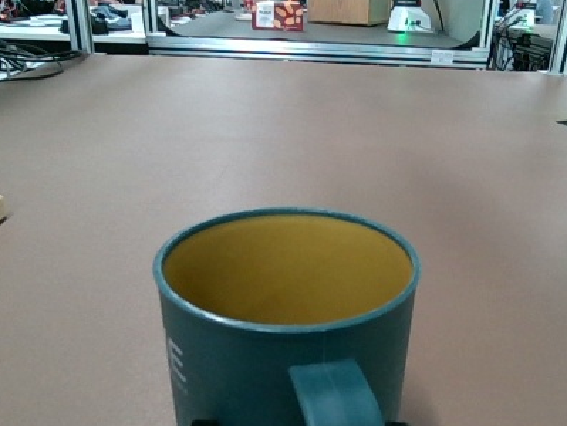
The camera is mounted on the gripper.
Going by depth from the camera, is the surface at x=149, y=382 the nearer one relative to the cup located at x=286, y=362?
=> nope
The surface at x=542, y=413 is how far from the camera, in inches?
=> Estimated at 9.2 in.
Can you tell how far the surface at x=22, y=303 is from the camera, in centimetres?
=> The surface at x=22, y=303 sits about 32.7 cm away.
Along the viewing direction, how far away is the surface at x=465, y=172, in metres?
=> Its depth is about 0.576 m.
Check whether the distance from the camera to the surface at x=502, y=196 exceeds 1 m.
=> nope
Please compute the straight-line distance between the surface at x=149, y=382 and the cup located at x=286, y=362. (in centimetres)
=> They're about 15.1 cm apart.
